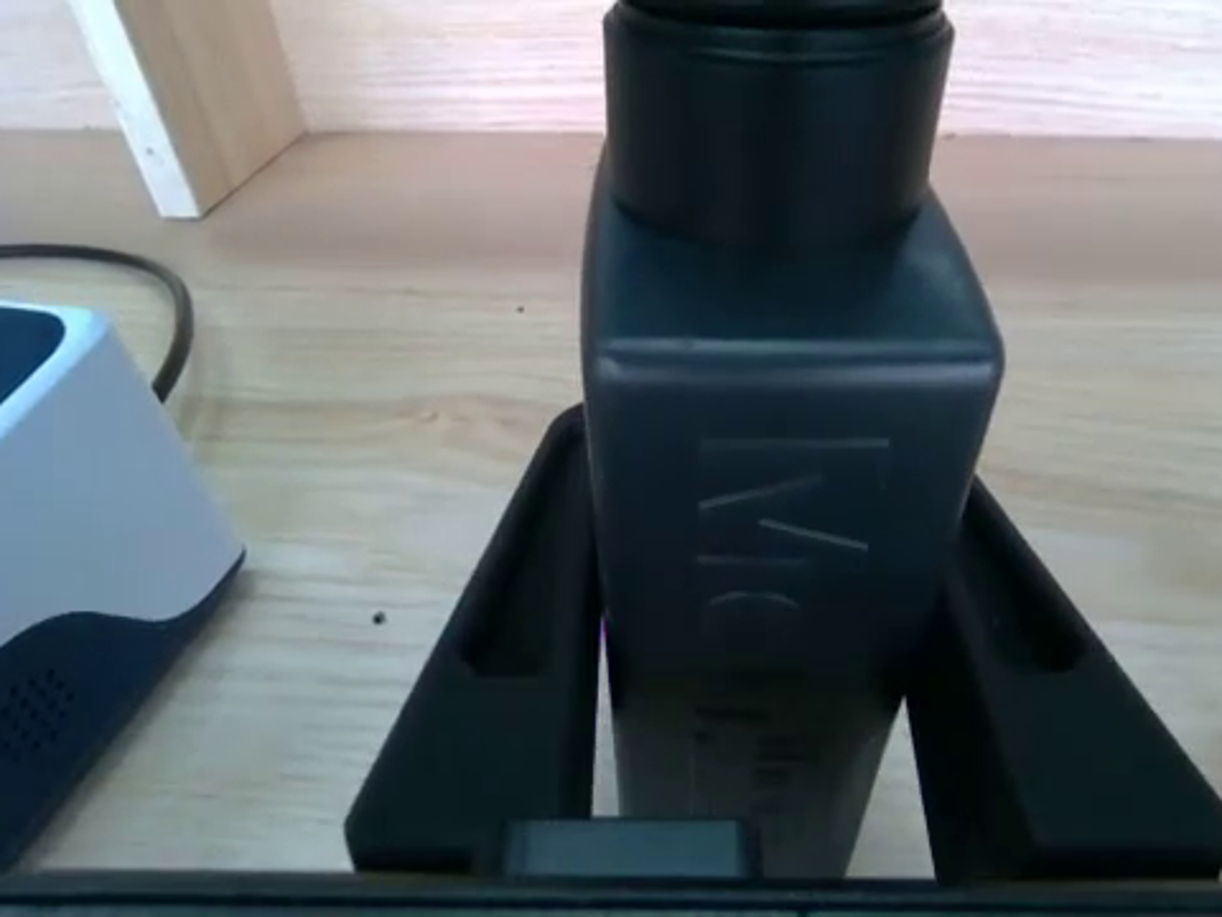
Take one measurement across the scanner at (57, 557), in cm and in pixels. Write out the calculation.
Physical span ≈ 8.7 cm
Edges: (57, 306), (57, 811)
Apparent span = 811 − 306 = 505 px
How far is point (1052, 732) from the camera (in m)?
0.07
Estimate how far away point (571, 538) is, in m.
0.10
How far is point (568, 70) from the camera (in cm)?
37.8
